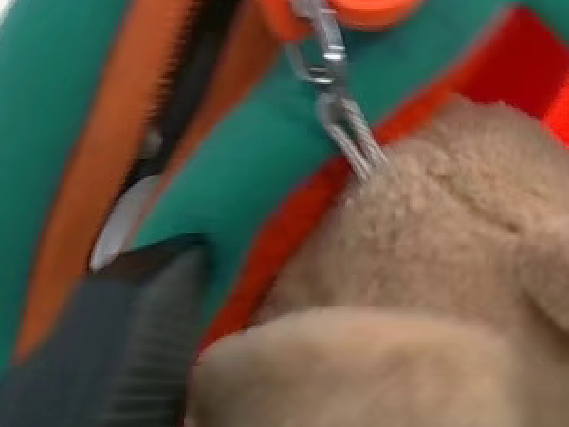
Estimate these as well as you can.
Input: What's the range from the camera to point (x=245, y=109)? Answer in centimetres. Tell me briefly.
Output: From the viewpoint of this photo, point (x=245, y=109) is 10.1cm away.
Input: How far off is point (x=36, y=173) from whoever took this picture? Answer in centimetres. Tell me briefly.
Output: Measured from the camera, point (x=36, y=173) is 13.2cm away.
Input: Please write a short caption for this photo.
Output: Tan plush item with a metal clip
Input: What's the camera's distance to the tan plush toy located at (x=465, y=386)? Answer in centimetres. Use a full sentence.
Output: The distance between the lens and the tan plush toy located at (x=465, y=386) is 7.7cm.
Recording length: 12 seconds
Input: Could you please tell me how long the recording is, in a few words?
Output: 12 seconds
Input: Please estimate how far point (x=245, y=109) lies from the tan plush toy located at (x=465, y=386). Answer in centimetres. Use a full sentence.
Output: The tan plush toy located at (x=465, y=386) lies at a distance from point (x=245, y=109) of about 4.7cm.
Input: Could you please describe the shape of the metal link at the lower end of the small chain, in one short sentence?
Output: It is a narrow, elongated loop.
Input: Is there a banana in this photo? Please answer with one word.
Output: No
